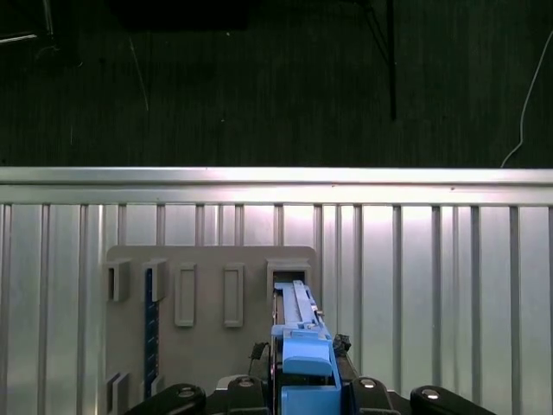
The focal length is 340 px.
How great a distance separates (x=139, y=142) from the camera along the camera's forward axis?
3.744 feet

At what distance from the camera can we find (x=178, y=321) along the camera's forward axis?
0.33 metres

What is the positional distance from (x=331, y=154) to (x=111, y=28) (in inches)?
33.85

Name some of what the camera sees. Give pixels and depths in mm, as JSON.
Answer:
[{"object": "blue carrier", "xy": [304, 358], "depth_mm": 125}]

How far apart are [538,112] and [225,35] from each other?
1.09 metres

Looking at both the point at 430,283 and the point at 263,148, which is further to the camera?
the point at 263,148

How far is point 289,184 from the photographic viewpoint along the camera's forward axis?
34.3 centimetres

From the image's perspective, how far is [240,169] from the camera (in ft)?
1.12

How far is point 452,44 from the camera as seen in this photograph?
3.761ft

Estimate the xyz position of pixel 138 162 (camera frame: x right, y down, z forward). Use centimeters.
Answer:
(-46.1, -16.0, 114.1)

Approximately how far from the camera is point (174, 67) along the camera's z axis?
1.14 metres

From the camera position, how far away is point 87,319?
340 millimetres

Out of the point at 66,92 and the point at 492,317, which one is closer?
the point at 492,317

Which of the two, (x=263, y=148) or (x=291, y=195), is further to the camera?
(x=263, y=148)

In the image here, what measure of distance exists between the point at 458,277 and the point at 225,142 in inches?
36.13

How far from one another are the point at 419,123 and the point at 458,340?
0.95 m

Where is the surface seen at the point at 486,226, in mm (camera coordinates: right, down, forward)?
(212, 15, 341)

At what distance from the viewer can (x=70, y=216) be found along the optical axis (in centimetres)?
34.1
